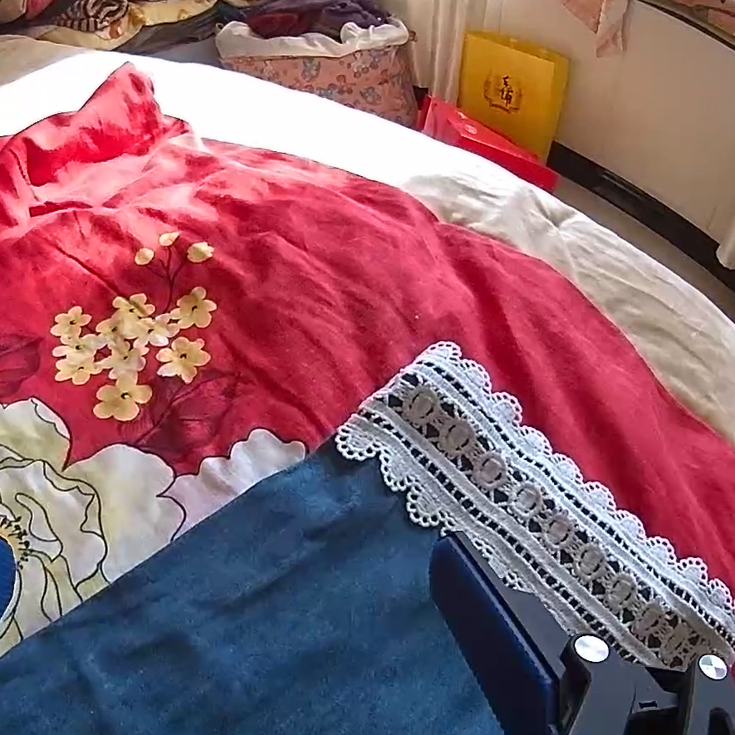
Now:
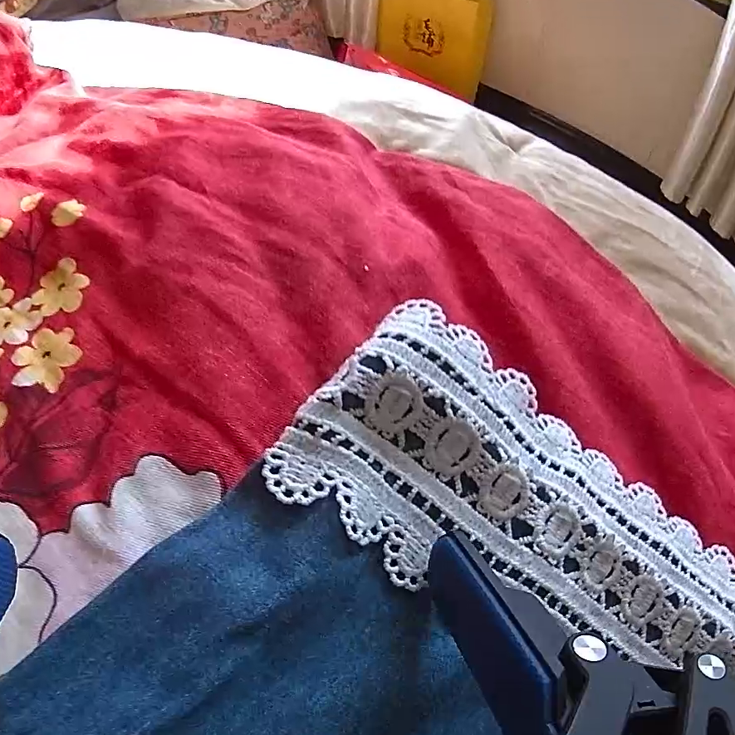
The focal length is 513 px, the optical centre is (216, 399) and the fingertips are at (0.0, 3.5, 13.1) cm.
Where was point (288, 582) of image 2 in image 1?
[345, 505]
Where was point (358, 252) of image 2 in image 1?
[412, 304]
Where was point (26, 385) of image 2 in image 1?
[167, 376]
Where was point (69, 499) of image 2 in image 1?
[199, 453]
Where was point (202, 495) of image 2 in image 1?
[293, 455]
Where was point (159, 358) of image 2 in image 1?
[268, 366]
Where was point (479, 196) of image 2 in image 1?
[511, 266]
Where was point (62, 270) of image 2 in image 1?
[195, 295]
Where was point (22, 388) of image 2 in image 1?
[164, 377]
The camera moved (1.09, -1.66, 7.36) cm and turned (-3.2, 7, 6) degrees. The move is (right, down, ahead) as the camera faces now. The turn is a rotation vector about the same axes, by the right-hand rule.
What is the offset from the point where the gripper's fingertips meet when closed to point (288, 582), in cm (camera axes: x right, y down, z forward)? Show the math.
Match in image 1: (345, 505)
Lens distortion: small
Without the rotation = (345, 505) rotated by (3.2, -7, -6) degrees = (288, 463)
Parallax in y = 463 - 582 = -119 px
Pixels from centre = 463 - 399 = 64 px
Depth = (focal length * move down - pixels from centre * move ahead) / parallax = (513 * (-1.66) - 64 * 7.36) / (-119) = (-851.58 - 471.04) / (-119) = -1322.62 / (-119) = 11.1 cm
Right of the camera ≈ 1.6 cm
Down from the camera ≈ 4.2 cm
Offset = (right, down, depth) - fingertips = (1.6, 4.2, 11.1) - (0.0, 3.5, 13.1) = (1.6, 0.7, -2.0) cm
Would the fingertips close on that exact spot? yes
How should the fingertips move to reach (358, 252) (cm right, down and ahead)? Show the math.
Match in image 1: (412, 304)
Lens distortion: too large to triangulate
Estimated depth ≈ 17.6 cm
Right of the camera ≈ 5.1 cm
Down from the camera ≈ -5.4 cm
Offset = (right, down, depth) - fingertips = (5.1, -5.4, 17.6) - (0.0, 3.5, 13.1) = (5.1, -8.9, 4.5) cm
Would the fingertips close on that exact spot? no
